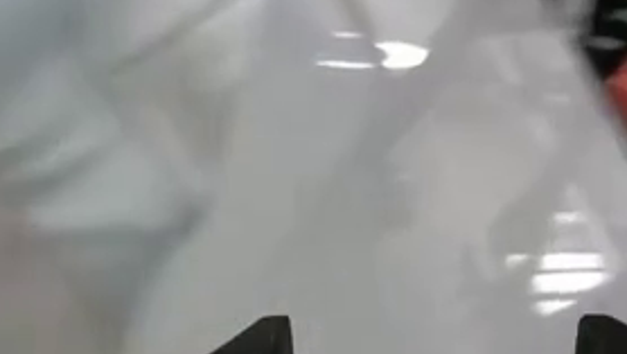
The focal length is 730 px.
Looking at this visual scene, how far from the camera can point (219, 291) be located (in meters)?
0.350

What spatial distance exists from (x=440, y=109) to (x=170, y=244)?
0.817ft

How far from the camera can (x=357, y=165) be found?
0.449 m

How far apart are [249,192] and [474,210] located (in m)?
0.160

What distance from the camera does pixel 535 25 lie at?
0.672m

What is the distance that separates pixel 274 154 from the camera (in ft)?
1.391

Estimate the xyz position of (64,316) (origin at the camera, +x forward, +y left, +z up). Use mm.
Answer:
(309, 103, -59)

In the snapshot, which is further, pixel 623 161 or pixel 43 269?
pixel 623 161

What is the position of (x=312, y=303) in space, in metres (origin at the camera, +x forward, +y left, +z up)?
(0.371, 0.000, -0.065)

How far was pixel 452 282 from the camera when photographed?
42.5 centimetres

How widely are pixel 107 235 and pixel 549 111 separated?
39.2 centimetres

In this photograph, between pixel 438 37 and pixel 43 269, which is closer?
pixel 43 269

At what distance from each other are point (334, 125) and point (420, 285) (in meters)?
0.117

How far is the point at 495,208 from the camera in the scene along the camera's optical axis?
48.5cm

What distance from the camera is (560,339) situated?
0.436 meters

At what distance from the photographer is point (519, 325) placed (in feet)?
1.403

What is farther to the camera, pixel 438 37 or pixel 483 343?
pixel 438 37

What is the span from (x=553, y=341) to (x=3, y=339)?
30.6 cm

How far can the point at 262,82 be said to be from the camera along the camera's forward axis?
1.498ft

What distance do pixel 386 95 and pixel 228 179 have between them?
6.14 inches

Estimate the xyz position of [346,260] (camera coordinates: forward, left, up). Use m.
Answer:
(0.399, -0.019, -0.046)
